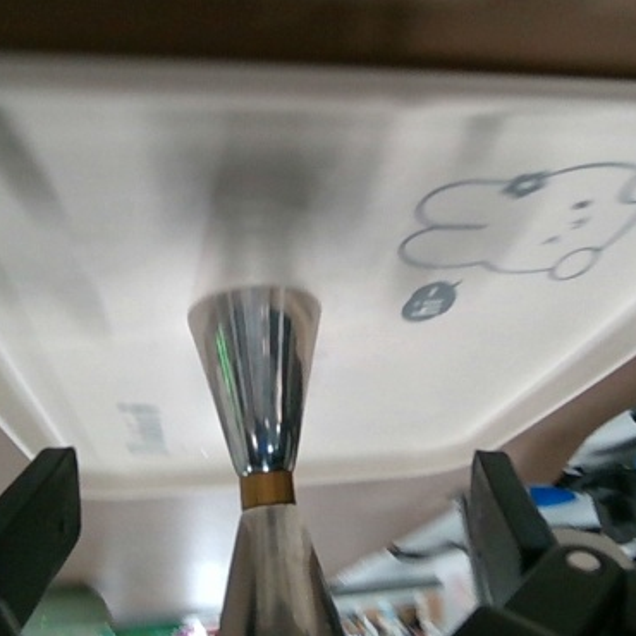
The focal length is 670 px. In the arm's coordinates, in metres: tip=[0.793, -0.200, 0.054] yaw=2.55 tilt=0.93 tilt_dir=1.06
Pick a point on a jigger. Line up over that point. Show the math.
Jigger: at (251, 332)
Spot straight below the gripper: (274, 489)
Offset right in the picture ≈ -0.002 m
Offset up in the picture ≈ -0.005 m, ignoring height (the point only appears above the landing spot because of the viewpoint)
Picture right, in the arm's axes = (cos(yaw), sin(yaw)) = (cos(2.55), sin(2.55)) = (-0.830, 0.558)
Picture up, in the arm's axes = (-sin(yaw), cos(yaw)) = (-0.558, -0.830)
Move = offset right * picture right + offset up * picture up = -0.002 * (-0.830, 0.558) + (-0.005) * (-0.558, -0.830) = (0.004, 0.003) m
Goal = tip + move = (0.793, -0.200) + (0.004, 0.003) = (0.797, -0.197) m
Length of the move = sqrt(0.004^2 + 0.003^2) = 0.005 m
Lined up to begin with (within 0.02 m)? 0.005 < 0.02, so yes
